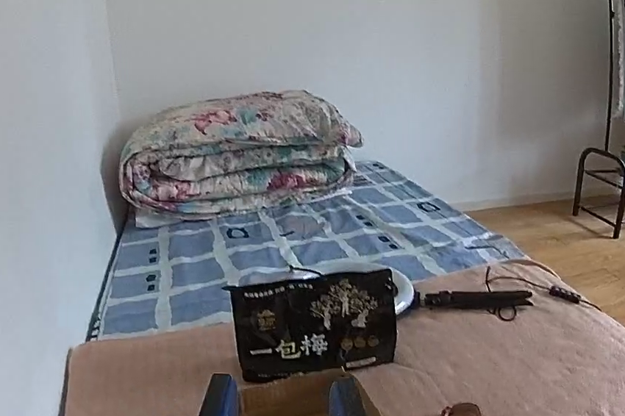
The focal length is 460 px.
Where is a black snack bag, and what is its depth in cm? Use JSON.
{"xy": [321, 323], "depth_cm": 65.3}
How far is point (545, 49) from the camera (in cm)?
180.3
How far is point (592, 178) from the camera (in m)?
2.082
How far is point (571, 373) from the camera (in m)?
0.594
